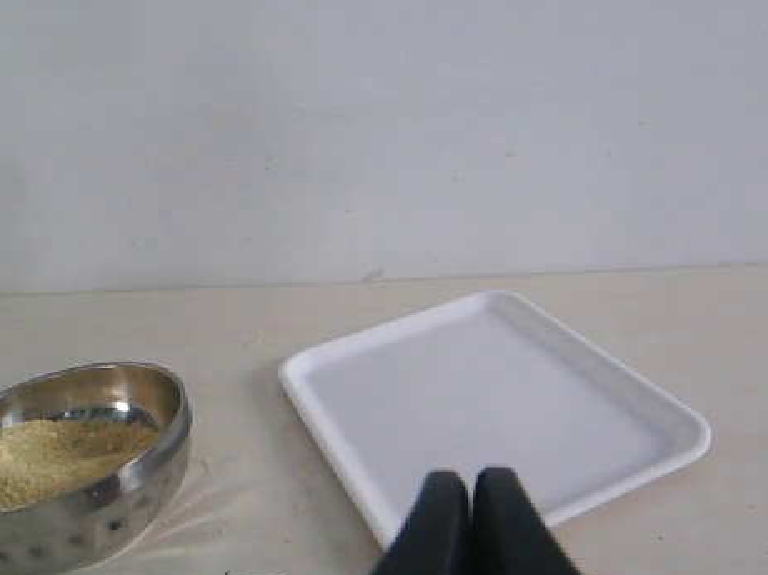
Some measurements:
1. What's the lateral misalignment of the millet bowl near (80, 527) relative to the jaws?
left: 187 millimetres
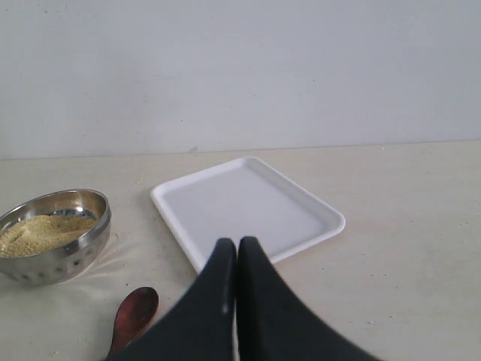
2. What's the lateral misalignment of the spoon near (137, 310) relative to the jaws?
left: 99 millimetres
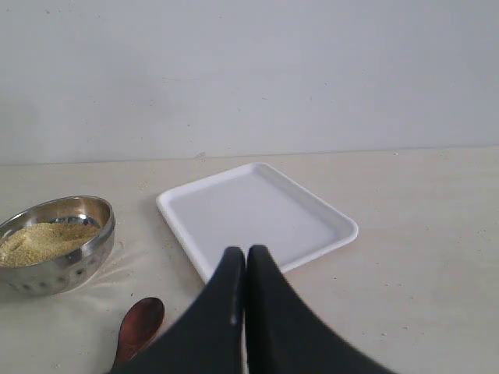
3. What's the lateral misalignment of the millet bowl near (56, 276) relative to the jaws?
left: 194 millimetres
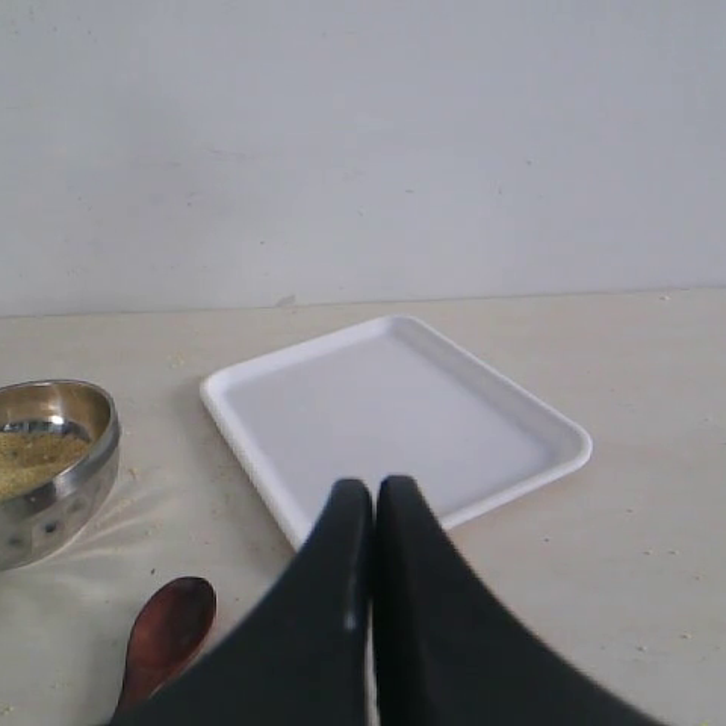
4. What's the lateral misalignment of the white tray near (375, 400) relative to the jaws?
right: 4 millimetres
